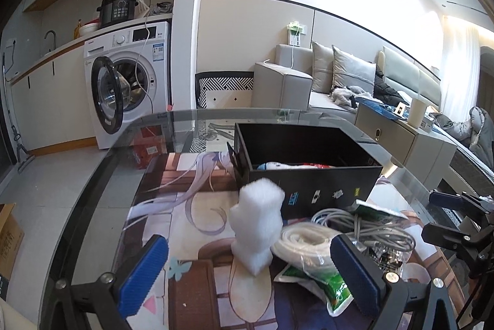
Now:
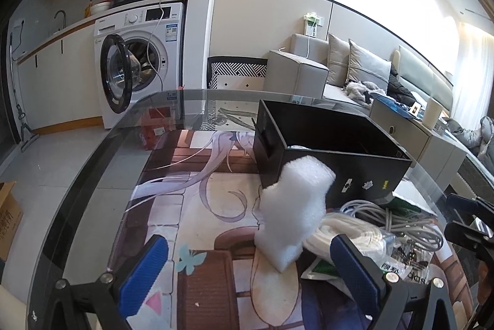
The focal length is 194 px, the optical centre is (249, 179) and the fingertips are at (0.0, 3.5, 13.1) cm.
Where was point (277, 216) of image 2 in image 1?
[242, 229]
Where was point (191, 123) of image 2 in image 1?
[182, 140]
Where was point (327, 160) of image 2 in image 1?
[292, 177]
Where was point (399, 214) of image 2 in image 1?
[369, 219]
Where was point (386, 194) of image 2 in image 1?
[353, 202]
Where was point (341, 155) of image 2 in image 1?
[308, 170]
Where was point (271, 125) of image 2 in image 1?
[242, 148]
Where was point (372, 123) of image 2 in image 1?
[345, 133]
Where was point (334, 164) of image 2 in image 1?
[302, 178]
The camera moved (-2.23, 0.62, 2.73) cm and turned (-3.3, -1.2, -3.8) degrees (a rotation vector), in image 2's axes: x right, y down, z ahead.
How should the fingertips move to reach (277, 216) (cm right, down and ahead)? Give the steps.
Same point in image 1: (242, 229)
Lens distortion: small
Corrected for the turn = (242, 229) rotated by (3.3, 1.2, 3.8) degrees = (243, 217)
Shift in x = 243 - 277 = -34 px
Pixels from centre = 243 - 249 = -6 px
Depth = (focal length * move right - pixels from centre * move ahead) / shift = (194 * (-2.23) - (-6) * 2.73) / (-34) = (-432.62 - (-16.38)) / (-34) = -416.24 / (-34) = 12.2 cm
Right of the camera = (x - centre x) * depth / focal length = (277 - 249) * 12.2 / 194 = 1.8 cm
Down from the camera = (y - centre y) * depth / focal length = (216 - 179) * 12.2 / 194 = 2.3 cm
Offset = (right, down, depth) - fingertips = (1.8, 2.3, 12.2) - (0.0, 3.5, 13.1) = (1.8, -1.2, -0.9) cm
Between the fingers? maybe
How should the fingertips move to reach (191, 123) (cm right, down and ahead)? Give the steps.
Same point in image 1: (182, 140)
Lens distortion: small
Corrected for the turn = (182, 140) rotated by (3.3, 1.2, 3.8) degrees = (189, 124)
Shift in x = 189 - 191 = -2 px, too small to triangulate
Depth ≈ 32.7 cm
Right of the camera ≈ -10.5 cm
Down from the camera ≈ -10.0 cm
Offset = (right, down, depth) - fingertips = (-10.5, -10.0, 32.7) - (0.0, 3.5, 13.1) = (-10.5, -13.5, 19.6) cm
Between the fingers? no
